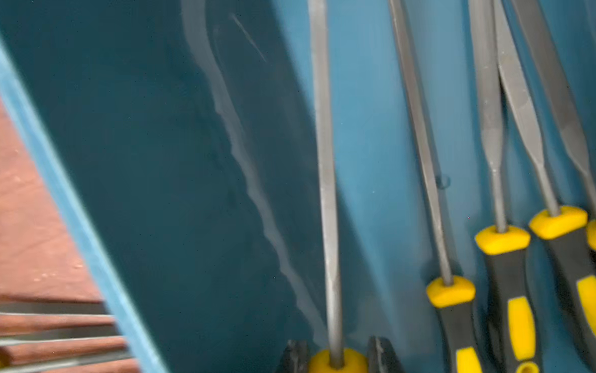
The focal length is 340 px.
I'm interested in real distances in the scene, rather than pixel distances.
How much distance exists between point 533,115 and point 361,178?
6.2 centimetres

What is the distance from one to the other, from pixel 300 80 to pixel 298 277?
69 millimetres

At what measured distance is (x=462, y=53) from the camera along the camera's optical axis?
0.343 feet

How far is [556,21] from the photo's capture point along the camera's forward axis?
9.8 cm

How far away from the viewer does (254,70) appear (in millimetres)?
120

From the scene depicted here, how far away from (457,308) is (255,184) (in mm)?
85

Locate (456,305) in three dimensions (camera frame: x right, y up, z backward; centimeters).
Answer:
(5.8, -4.0, -11.8)

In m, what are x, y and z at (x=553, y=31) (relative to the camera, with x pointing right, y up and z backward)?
(0.084, 0.047, -0.098)

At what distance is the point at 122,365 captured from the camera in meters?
0.167

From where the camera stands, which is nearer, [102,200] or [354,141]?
[102,200]

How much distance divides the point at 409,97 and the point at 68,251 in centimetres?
14.9

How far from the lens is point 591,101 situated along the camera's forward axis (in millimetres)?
102

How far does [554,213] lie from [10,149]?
0.674 ft

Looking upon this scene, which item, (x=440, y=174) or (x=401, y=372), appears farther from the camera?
(x=440, y=174)

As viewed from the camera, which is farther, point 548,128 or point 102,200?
point 548,128

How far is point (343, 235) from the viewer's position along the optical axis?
128mm

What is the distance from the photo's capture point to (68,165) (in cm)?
7.1

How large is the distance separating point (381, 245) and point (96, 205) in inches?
3.58

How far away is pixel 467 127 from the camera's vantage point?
0.363 feet

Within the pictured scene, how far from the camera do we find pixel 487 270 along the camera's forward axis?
115 millimetres

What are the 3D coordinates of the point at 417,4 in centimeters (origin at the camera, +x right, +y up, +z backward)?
(3.9, 5.5, -10.4)
